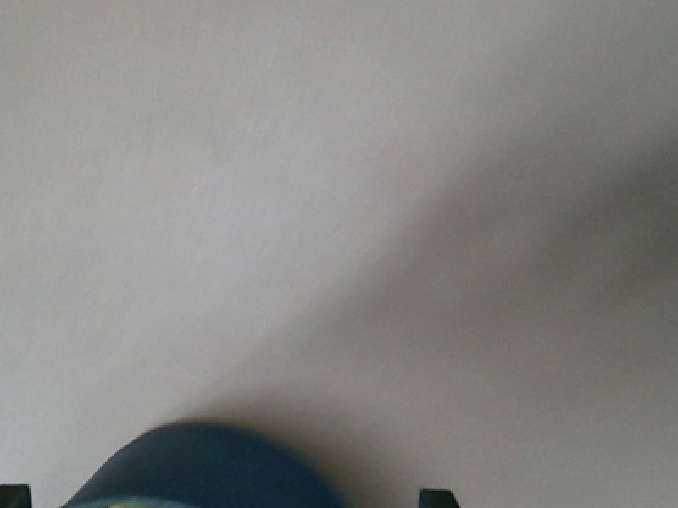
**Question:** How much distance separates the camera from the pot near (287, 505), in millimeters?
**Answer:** 283

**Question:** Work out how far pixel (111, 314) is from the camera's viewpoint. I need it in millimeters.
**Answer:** 325

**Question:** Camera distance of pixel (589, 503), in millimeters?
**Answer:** 308

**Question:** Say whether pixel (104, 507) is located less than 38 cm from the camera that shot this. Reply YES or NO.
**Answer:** YES.

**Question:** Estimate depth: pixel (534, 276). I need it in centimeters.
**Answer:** 29.2

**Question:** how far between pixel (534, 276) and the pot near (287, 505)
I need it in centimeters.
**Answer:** 14.6

